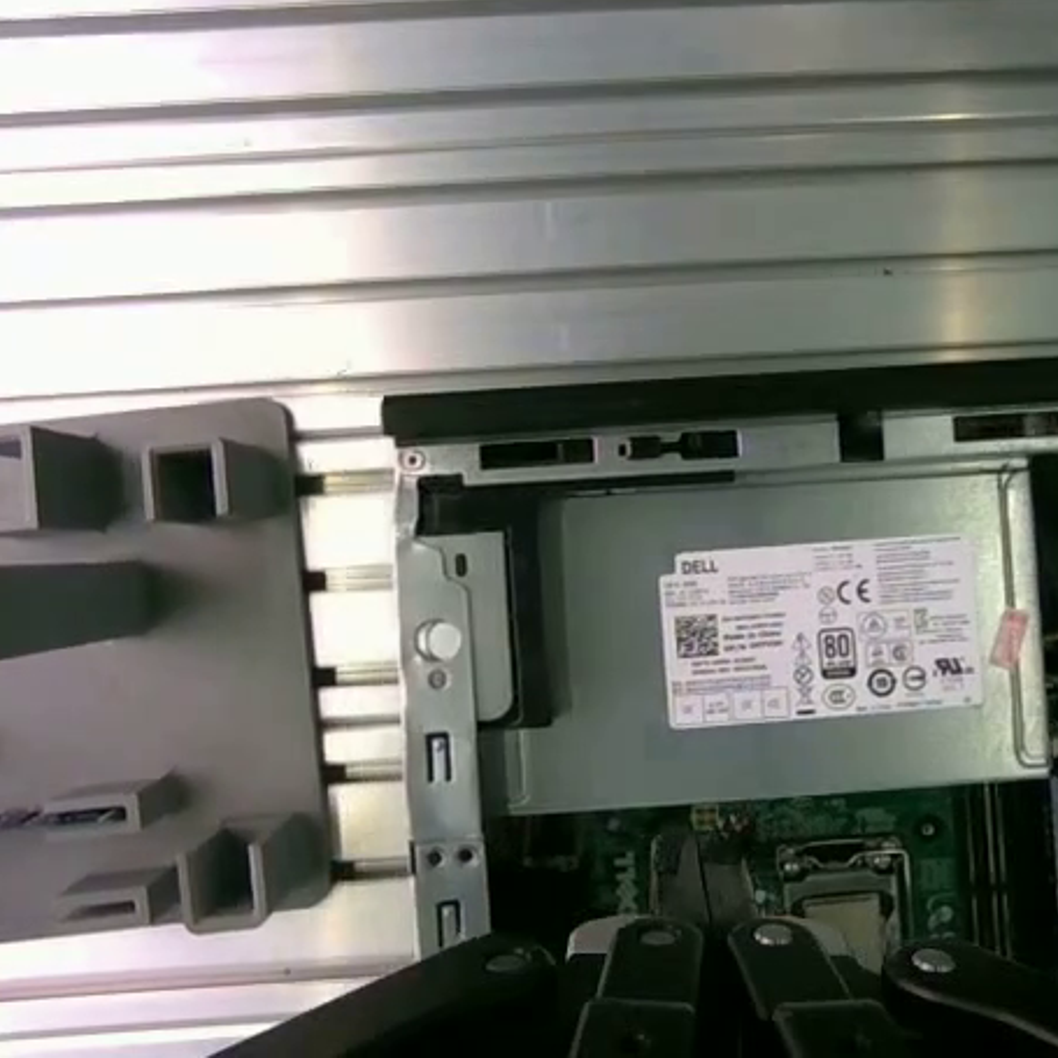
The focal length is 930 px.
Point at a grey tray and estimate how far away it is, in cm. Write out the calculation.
Position in the image: (122, 719)
Opposite edges: (81, 419), (119, 927)
Apparent span = √((119 - 81)² + (927 - 419)²) = 509 px
Actual span ≈ 20.0 cm
Depth = focal length · actual span / apparent span = 930 · 20.0 / 509 = 36.5 cm
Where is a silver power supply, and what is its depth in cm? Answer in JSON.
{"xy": [784, 640], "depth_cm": 22.5}
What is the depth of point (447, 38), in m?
0.384
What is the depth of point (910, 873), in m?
0.362
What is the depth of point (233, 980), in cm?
37.2
